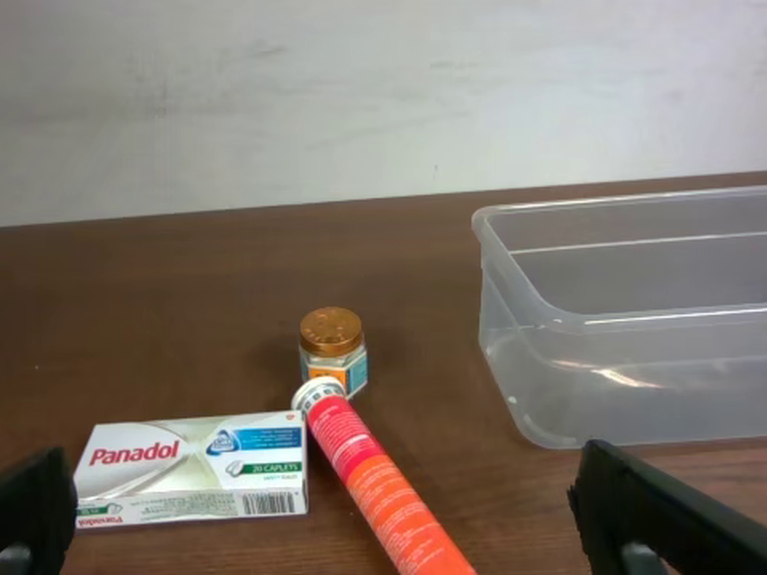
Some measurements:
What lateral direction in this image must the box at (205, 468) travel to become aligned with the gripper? Right
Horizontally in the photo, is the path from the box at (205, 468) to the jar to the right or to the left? Right
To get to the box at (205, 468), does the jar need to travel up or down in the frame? Down
